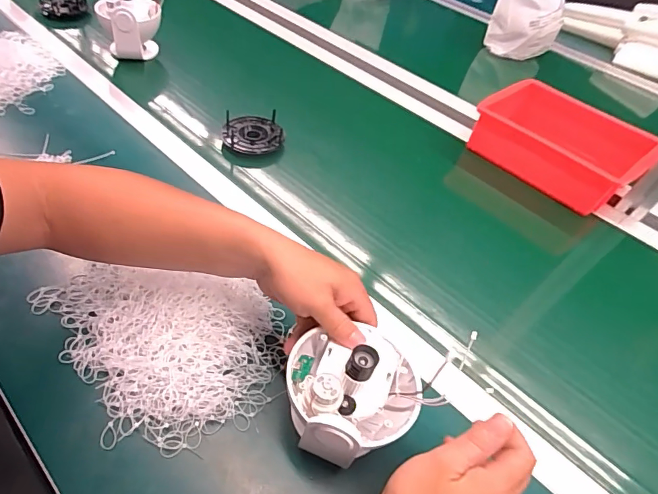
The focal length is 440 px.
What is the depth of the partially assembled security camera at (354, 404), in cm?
39.4
